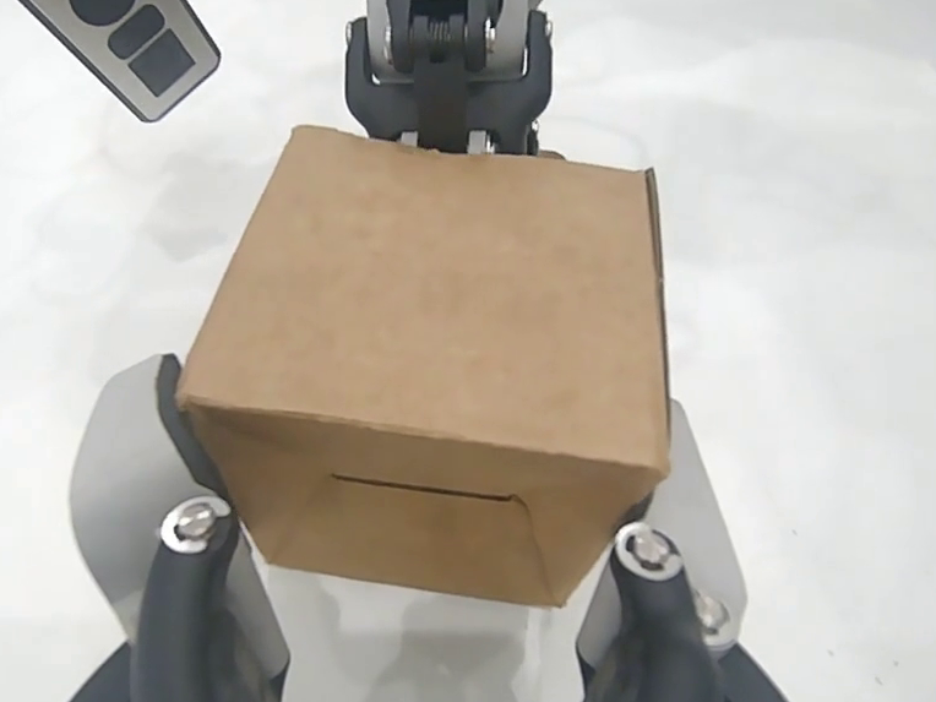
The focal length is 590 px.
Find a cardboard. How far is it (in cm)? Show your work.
Location: (422, 387)
Edge pixels: (197, 337), (668, 398)
Size in pixels = sqrt((668 - 197)^2 + (398 - 337)^2) = 475 px
Physical size ≈ 7.8 cm
Distance = focal length * physical size / size in pixels = 590 * 7.8 / 475 = 9.7 cm
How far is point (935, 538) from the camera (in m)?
0.171
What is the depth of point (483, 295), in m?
0.104
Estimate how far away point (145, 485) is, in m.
0.087
